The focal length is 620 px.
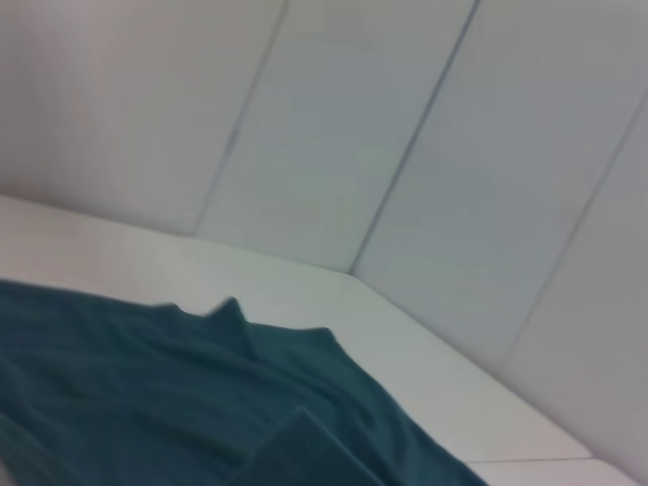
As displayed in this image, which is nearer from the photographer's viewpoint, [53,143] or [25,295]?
[25,295]

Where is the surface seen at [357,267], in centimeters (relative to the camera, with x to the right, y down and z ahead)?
(8.4, 4.2, 127.6)

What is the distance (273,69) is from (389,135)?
28.9 centimetres

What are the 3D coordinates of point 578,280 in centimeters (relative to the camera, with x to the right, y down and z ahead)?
(39.5, 5.1, 94.2)

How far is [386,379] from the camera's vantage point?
785 mm

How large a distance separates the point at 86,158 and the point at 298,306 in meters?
0.37

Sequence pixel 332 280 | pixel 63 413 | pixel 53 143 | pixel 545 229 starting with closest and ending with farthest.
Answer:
1. pixel 63 413
2. pixel 53 143
3. pixel 545 229
4. pixel 332 280

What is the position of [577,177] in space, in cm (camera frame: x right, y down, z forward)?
(40.6, -10.9, 97.0)

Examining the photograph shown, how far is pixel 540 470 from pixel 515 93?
2.100ft

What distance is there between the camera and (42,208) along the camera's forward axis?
0.85m

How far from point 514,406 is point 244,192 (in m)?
0.55

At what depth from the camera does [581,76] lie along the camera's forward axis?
0.99m

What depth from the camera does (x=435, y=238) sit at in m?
1.15

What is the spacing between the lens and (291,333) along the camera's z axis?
0.76 meters

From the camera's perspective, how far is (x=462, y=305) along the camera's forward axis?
1.08m

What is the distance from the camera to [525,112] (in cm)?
105.5

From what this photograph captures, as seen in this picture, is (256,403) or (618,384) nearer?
(256,403)

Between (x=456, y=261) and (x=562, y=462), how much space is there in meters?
0.41

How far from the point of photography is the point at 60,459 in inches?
15.14

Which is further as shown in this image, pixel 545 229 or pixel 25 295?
pixel 545 229

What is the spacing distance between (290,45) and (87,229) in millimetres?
432

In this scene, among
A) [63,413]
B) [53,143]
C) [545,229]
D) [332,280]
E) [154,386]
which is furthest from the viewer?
[332,280]

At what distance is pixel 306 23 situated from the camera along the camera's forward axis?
1.00 m
